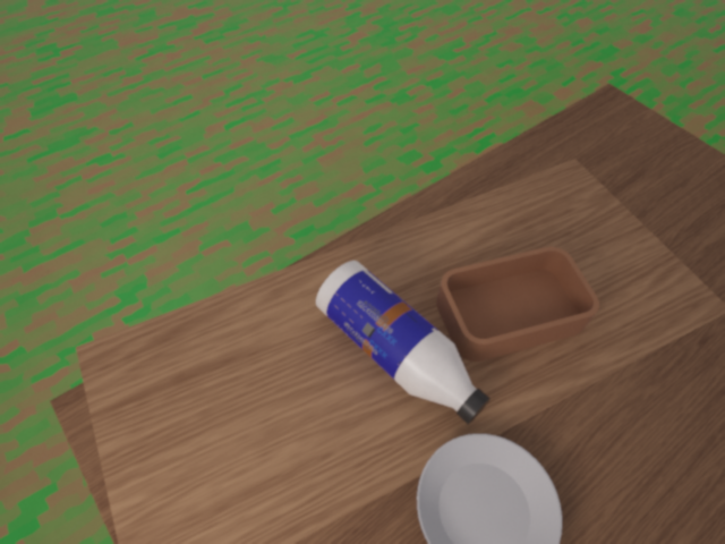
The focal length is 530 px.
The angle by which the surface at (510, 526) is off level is 0°.
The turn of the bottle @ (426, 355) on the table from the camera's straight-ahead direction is 46°.
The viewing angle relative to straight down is 35°.
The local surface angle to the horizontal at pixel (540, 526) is 40°.
